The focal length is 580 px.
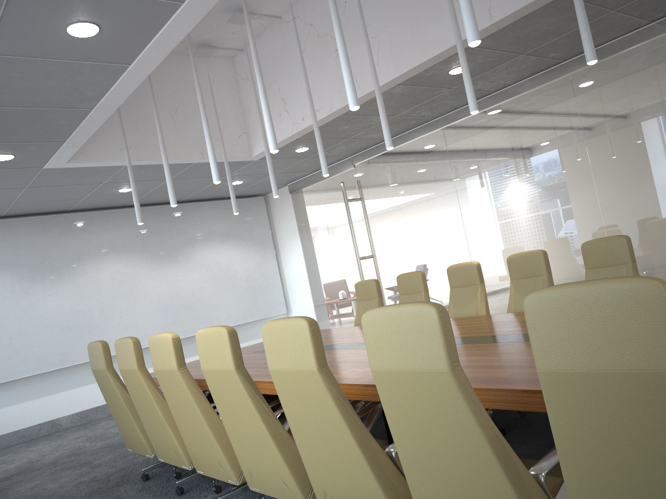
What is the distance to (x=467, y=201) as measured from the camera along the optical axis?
830 centimetres

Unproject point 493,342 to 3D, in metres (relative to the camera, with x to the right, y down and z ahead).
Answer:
(1.10, 0.63, 3.95)

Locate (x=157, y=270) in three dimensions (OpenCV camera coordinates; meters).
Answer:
(-3.17, 0.38, 10.40)

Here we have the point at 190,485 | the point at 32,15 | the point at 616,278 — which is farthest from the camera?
the point at 190,485

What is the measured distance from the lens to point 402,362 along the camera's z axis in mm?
2265

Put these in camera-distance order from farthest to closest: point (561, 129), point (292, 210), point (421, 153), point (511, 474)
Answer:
point (292, 210), point (421, 153), point (561, 129), point (511, 474)

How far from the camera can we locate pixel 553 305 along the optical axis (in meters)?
1.74

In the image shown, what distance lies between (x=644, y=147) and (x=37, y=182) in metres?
7.37

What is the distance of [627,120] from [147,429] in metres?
5.95

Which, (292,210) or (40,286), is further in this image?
(292,210)

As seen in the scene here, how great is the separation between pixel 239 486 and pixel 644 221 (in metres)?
5.17

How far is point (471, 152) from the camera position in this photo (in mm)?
8135

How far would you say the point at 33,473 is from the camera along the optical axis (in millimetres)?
6691

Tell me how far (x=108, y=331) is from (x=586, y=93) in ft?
26.4

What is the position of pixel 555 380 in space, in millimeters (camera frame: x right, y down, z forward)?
(684, 404, 1777)

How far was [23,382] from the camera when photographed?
900cm

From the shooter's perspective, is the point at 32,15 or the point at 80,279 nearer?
the point at 32,15

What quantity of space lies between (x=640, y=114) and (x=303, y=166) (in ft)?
17.6

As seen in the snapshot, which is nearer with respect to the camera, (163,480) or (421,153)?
(163,480)

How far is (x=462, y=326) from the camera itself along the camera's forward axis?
5034mm

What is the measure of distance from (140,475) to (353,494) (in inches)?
141

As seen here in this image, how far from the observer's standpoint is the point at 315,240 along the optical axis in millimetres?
11111

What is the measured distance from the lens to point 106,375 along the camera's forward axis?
5.22 metres
